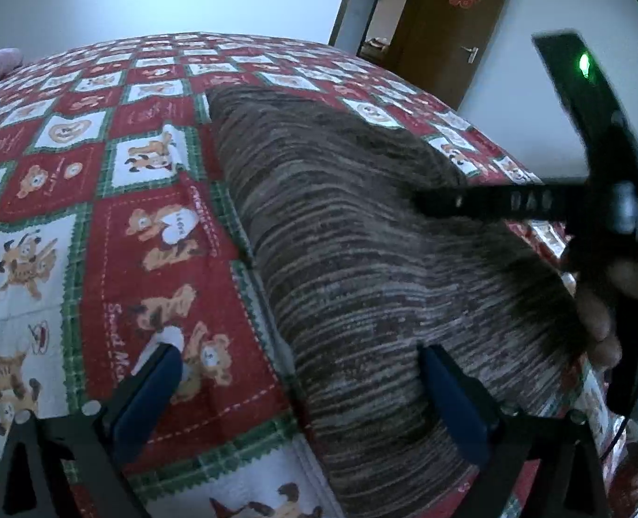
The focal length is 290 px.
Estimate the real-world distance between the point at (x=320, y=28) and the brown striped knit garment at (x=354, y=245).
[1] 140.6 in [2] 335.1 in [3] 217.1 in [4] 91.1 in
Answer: [4] 91.1 in
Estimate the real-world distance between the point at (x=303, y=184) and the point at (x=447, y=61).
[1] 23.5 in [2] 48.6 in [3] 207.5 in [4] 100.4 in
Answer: [4] 100.4 in
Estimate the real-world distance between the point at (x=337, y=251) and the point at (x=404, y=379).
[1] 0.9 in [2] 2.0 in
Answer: [2] 2.0 in
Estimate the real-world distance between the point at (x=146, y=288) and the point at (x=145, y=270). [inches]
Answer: 0.5 in
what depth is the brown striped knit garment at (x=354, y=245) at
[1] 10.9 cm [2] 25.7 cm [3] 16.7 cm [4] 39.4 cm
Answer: [1] 10.9 cm
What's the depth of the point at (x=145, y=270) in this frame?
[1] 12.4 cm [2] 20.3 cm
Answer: [1] 12.4 cm
